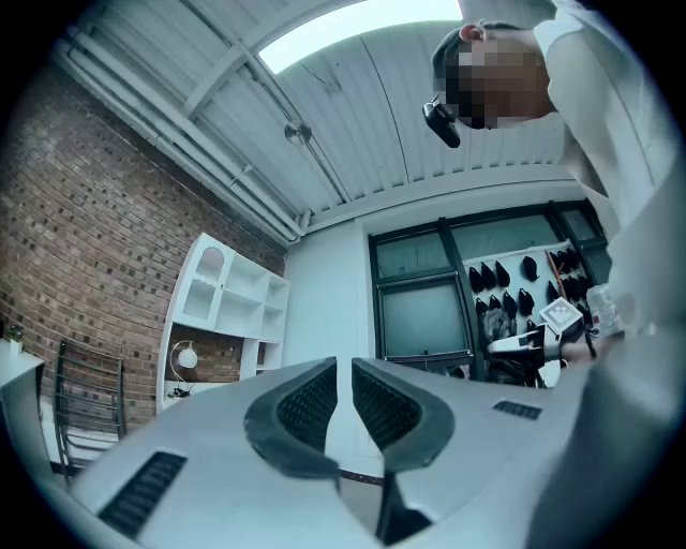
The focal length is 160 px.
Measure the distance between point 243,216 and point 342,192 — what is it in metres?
1.256

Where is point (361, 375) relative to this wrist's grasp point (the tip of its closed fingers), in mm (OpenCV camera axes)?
(4, 11, -18)

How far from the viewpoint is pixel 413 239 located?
2.028 metres

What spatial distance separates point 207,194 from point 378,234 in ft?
6.948

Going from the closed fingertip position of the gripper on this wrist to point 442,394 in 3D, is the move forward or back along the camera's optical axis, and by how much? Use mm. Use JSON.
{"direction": "back", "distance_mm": 57}

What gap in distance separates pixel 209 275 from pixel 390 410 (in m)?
1.432

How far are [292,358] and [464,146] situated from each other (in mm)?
2954

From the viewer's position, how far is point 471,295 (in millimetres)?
1312

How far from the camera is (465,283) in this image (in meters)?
1.376

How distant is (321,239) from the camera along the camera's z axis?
2.170 m

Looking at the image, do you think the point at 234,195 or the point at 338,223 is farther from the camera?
the point at 338,223

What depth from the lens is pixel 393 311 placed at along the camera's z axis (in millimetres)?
1694

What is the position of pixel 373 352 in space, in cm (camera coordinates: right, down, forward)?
(29.2, 73.1, 141.4)

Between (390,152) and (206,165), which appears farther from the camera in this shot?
(390,152)

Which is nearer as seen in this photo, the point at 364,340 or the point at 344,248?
the point at 364,340

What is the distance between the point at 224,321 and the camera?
4.106 ft

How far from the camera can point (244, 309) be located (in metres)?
1.470

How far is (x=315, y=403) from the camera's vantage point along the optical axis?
76mm

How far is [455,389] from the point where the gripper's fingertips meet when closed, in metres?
0.070

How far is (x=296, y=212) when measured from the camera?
7.316ft

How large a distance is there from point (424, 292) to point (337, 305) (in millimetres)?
951

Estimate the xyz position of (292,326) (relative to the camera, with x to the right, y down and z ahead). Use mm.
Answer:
(-578, 601, 1766)

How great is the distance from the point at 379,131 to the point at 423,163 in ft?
2.013

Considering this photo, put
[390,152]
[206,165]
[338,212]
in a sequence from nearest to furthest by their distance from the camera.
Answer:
[206,165] → [390,152] → [338,212]

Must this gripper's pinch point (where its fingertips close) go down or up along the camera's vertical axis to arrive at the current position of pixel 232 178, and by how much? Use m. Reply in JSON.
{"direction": "up", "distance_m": 1.000}

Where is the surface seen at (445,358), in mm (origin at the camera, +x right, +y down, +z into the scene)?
(947, 777, 1241)

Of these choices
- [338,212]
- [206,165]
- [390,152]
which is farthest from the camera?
[338,212]
